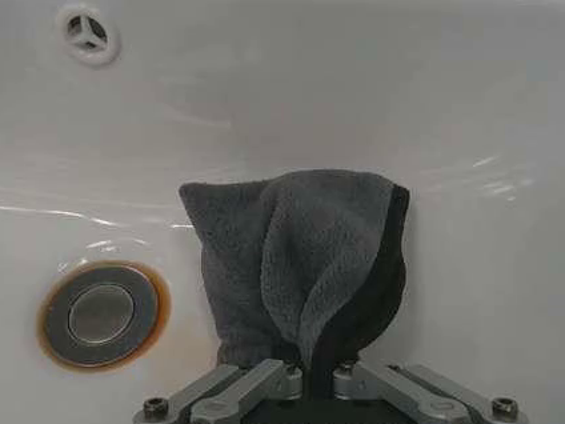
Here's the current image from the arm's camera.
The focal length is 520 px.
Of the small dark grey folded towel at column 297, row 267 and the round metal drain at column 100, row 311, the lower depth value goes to the small dark grey folded towel.
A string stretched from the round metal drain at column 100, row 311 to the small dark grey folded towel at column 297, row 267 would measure 5.2in.
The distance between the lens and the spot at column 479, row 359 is 8.4in.
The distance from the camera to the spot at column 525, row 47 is 7.9in.
